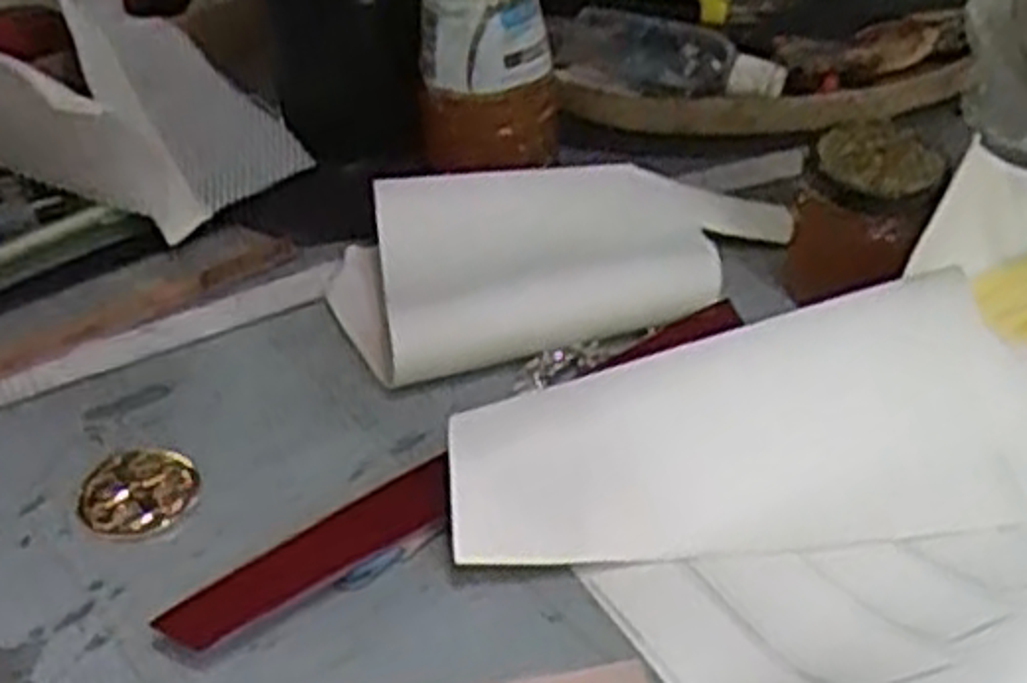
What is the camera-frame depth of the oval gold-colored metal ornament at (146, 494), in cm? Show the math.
Opposite edges: (78, 492), (199, 492)
Physical size across the line of sight: about 4.7 cm
Size in pixels = 199 - 78 = 121 px
Focal length: about 1270 px
Distance = focal length * physical size / size in pixels = 1270 * 4.7 / 121 = 49.3 cm
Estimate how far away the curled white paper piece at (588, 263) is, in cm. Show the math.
Opposite edges: (333, 316), (787, 210)
Physical size across the line of sight: about 21.0 cm
Size in pixels = sqrt((787 - 333)^2 + (316 - 210)^2) = 466 px
Distance = focal length * physical size / size in pixels = 1270 * 21.0 / 466 = 57.2 cm
